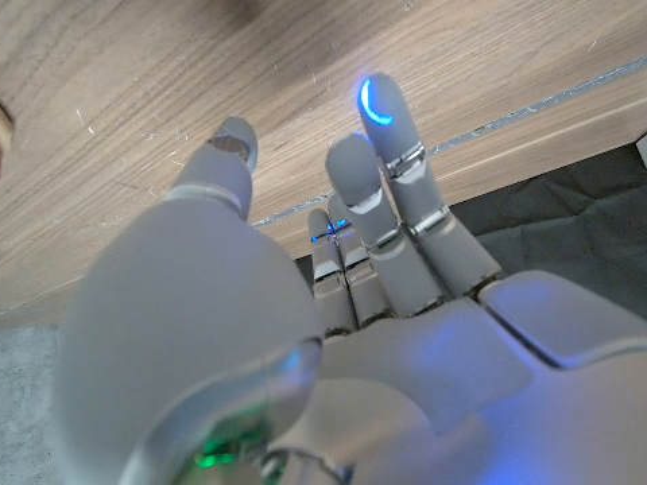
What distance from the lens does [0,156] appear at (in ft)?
0.599

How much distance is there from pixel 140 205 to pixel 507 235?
0.551m

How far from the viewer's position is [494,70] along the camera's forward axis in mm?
234

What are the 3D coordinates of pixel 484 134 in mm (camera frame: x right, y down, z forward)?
(181, -111, 328)

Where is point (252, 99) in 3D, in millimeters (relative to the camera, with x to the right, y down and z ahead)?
(-48, -91, 214)

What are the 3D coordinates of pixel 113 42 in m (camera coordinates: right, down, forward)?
(-0.106, -0.093, 0.161)

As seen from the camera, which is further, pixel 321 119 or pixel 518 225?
pixel 518 225

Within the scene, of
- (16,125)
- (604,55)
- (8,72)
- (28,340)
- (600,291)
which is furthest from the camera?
(28,340)

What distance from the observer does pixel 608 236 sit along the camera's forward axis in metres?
0.447

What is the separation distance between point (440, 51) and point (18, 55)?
0.782 ft

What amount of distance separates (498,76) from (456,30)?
76mm

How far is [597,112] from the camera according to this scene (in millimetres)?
333

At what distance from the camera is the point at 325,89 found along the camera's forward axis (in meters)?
0.220

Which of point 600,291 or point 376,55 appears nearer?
point 376,55

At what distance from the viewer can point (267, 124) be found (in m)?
0.242

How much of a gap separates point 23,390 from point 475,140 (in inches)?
42.52

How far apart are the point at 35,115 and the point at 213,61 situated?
0.113 meters

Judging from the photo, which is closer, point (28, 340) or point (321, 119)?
point (321, 119)

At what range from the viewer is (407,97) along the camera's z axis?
0.244m

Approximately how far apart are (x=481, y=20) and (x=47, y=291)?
0.691m

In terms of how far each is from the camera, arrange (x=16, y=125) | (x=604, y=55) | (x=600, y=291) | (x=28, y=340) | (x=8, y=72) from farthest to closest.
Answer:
(x=28, y=340), (x=600, y=291), (x=604, y=55), (x=16, y=125), (x=8, y=72)

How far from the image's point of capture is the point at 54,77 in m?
0.173

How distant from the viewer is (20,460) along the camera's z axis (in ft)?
2.371
